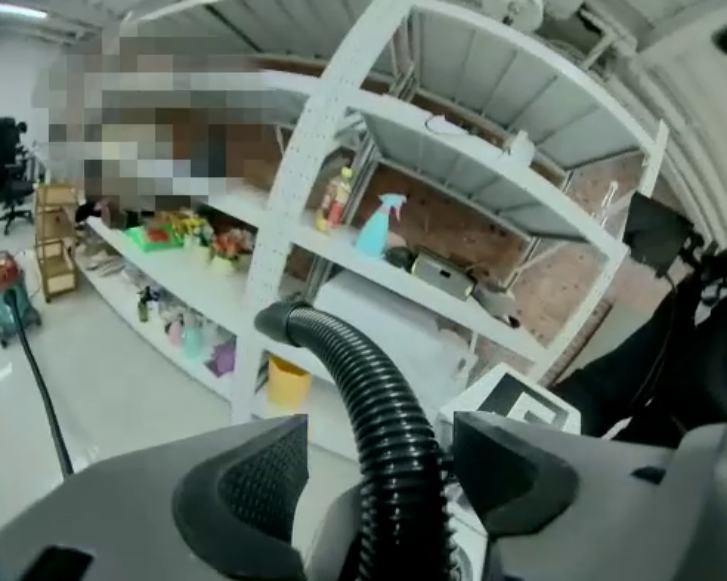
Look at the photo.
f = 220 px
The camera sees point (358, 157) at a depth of 43.2 in.
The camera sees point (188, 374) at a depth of 42.7 in.
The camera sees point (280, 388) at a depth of 35.4 in.
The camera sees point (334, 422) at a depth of 40.8 in.
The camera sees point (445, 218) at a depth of 46.2 in.
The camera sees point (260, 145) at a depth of 49.8 in.
